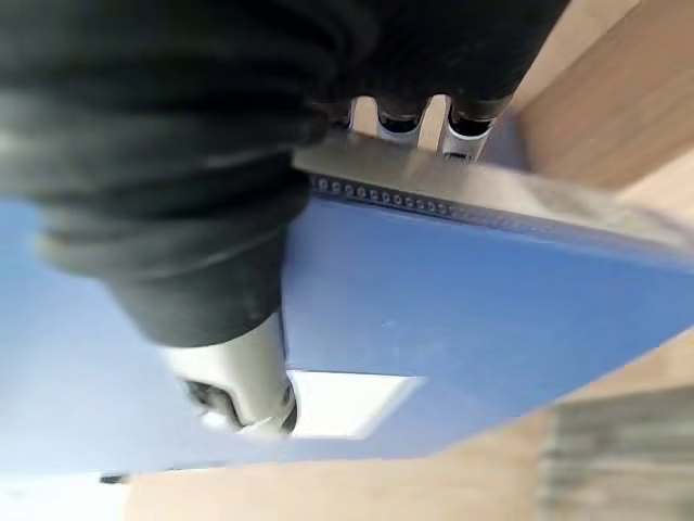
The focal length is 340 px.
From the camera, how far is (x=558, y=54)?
0.455m

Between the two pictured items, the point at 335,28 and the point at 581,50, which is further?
the point at 581,50

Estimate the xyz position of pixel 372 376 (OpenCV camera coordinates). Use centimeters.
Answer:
(1.8, 4.2, 14.3)

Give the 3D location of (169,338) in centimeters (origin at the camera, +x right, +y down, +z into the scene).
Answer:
(-3.4, 1.3, 7.3)

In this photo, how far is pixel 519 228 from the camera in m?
0.091

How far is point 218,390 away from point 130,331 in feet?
0.128

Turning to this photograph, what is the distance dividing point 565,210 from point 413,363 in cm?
7.6

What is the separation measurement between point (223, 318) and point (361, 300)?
0.144ft

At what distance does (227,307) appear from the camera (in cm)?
7.1

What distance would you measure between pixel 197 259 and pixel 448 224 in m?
0.057

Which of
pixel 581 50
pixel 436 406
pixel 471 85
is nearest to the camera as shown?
pixel 471 85

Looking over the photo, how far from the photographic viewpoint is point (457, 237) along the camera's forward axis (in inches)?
3.30

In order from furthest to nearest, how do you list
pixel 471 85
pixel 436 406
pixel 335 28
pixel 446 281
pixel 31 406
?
pixel 436 406
pixel 31 406
pixel 446 281
pixel 471 85
pixel 335 28

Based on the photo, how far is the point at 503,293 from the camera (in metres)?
0.106

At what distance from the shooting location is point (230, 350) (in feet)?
0.243

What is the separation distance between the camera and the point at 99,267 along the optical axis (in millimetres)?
61

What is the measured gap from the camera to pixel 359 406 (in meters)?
0.168

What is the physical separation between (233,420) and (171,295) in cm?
4.6

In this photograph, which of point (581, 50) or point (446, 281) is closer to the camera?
point (446, 281)

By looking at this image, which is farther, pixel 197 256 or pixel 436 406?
pixel 436 406

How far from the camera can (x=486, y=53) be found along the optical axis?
0.067 metres

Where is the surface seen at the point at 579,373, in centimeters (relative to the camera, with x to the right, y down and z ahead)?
(12.7, 4.9, 17.3)

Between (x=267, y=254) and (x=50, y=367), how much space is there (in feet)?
0.321
